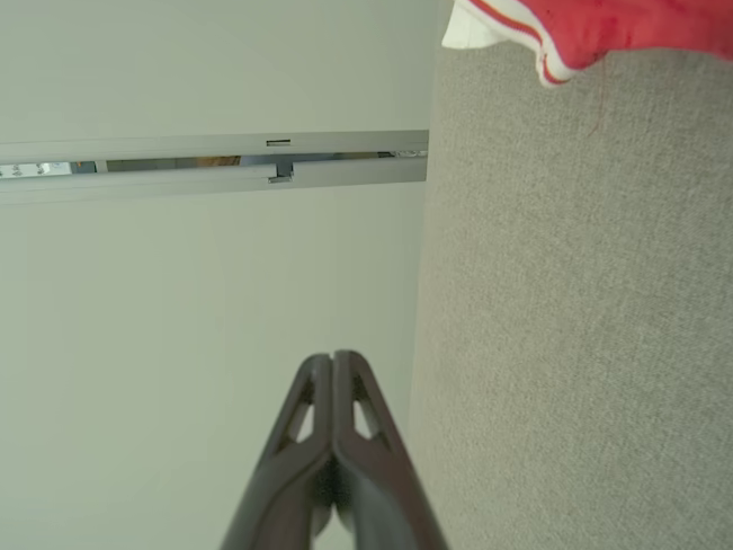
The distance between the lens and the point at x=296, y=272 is 89.9 centimetres.
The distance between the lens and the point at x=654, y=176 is 19.9 centimetres.
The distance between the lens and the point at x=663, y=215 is 19.5 centimetres.
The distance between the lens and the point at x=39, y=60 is 71.1 centimetres.
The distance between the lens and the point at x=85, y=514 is 101.5 centimetres.
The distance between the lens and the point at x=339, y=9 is 75.9 centimetres.
